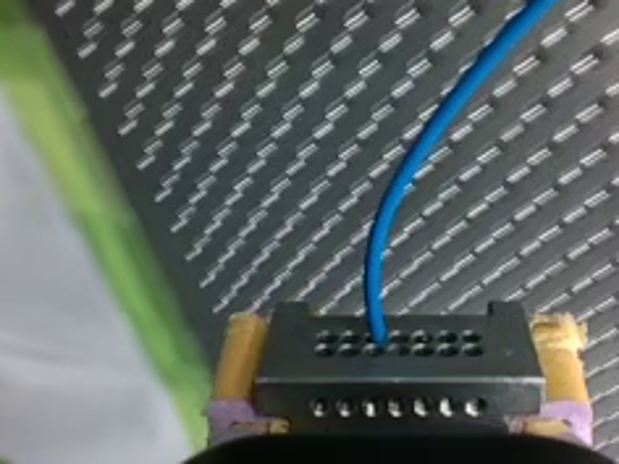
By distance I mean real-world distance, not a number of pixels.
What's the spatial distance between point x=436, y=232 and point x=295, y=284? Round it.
9 cm.
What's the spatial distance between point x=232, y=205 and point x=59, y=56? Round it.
10 cm.
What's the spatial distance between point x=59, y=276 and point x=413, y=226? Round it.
25 cm.
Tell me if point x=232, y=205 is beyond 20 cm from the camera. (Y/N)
Y.
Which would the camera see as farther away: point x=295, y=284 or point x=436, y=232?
Point x=295, y=284.
